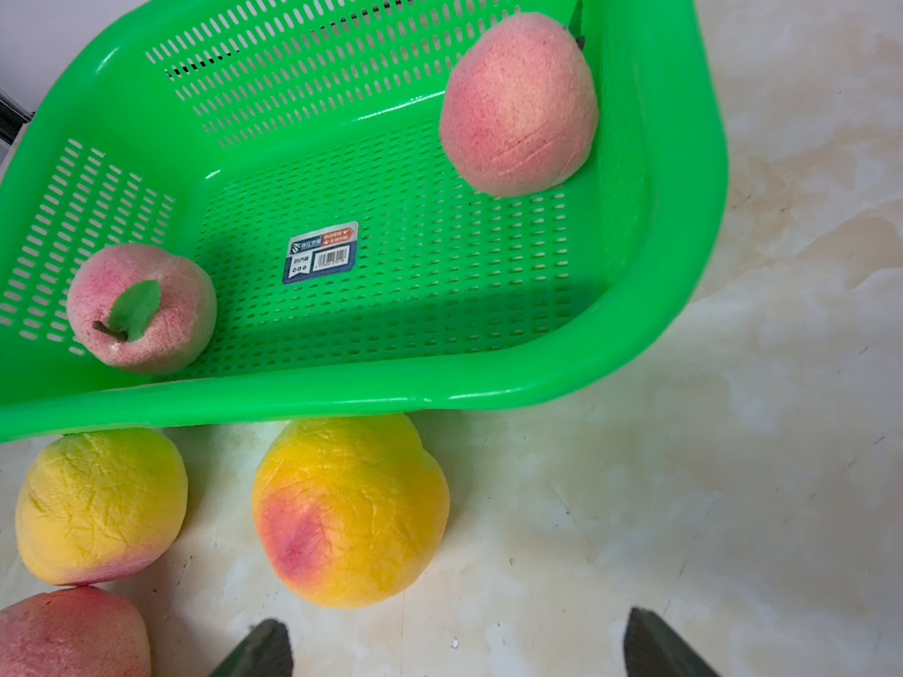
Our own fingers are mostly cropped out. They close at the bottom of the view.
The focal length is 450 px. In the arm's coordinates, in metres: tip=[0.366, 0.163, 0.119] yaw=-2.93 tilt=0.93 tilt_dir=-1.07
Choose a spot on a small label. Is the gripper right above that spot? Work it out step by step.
Small label: at (321, 251)
Where the gripper would land: (547, 625)
Offset right in the image ≈ -0.134 m
Offset up in the image ≈ 0.205 m
Image right, in the arm's axes = (cos(yaw), sin(yaw)) = (cos(-2.93), sin(-2.93)) = (-0.978, -0.210)
Image up, in the arm's axes = (-sin(yaw), cos(yaw)) = (0.210, -0.978)
Move = offset right × image right + offset up × image up = -0.134 × (-0.978, -0.210) + 0.205 × (0.210, -0.978) = (0.174, -0.172) m
Target = tip + move = (0.366, 0.163) + (0.174, -0.172) = (0.540, -0.009) m
Distance to move = √(0.174² + (-0.172)²) = 0.245 m
Lined up (within 0.02 m)? 0.245 ≥ 0.02, so no
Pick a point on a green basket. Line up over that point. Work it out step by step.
Green basket: at (237, 126)
Where the gripper would land: (547, 625)
Offset right in the image ≈ -0.202 m
Offset up in the image ≈ 0.308 m
Image right, in the arm's axes = (cos(yaw), sin(yaw)) = (cos(-2.93), sin(-2.93)) = (-0.978, -0.210)
Image up, in the arm's axes = (-sin(yaw), cos(yaw)) = (0.210, -0.978)
Move = offset right × image right + offset up × image up = -0.202 × (-0.978, -0.210) + 0.308 × (0.210, -0.978) = (0.262, -0.259) m
Target = tip + move = (0.366, 0.163) + (0.262, -0.259) = (0.628, -0.096) m
Distance to move = √(0.262² + (-0.259)²) = 0.368 m
Already lined up (within 0.02 m)? 0.368 ≥ 0.02, so no
